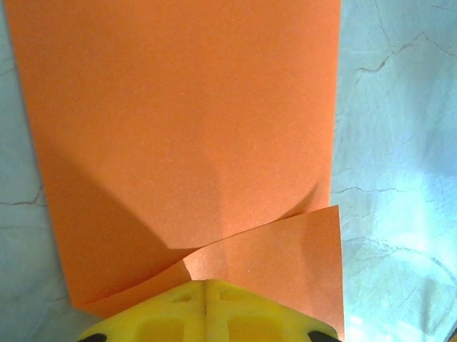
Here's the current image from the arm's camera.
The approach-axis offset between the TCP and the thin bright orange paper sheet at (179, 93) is 0.6 in.
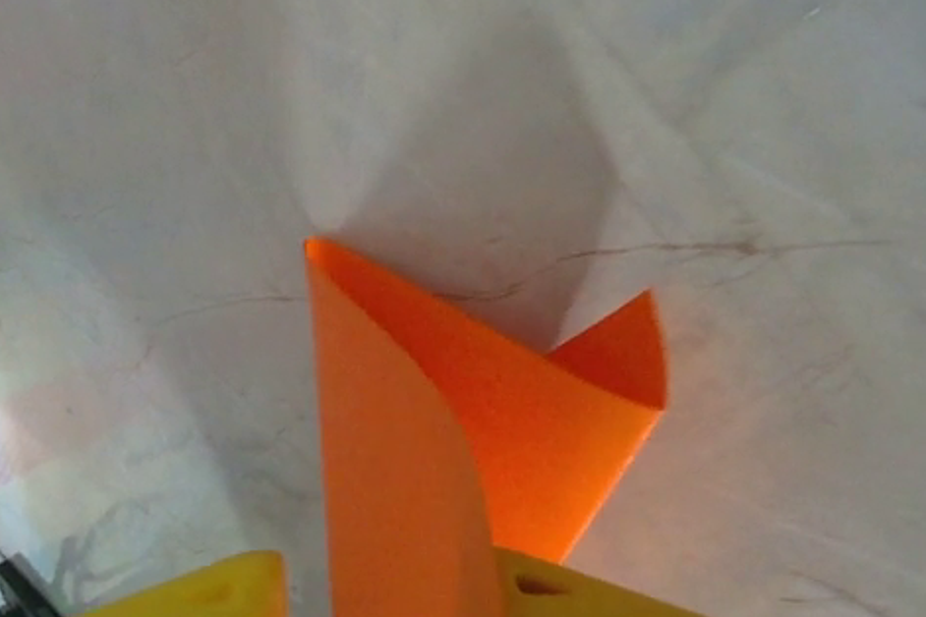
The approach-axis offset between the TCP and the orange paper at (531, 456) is 0.9 in.
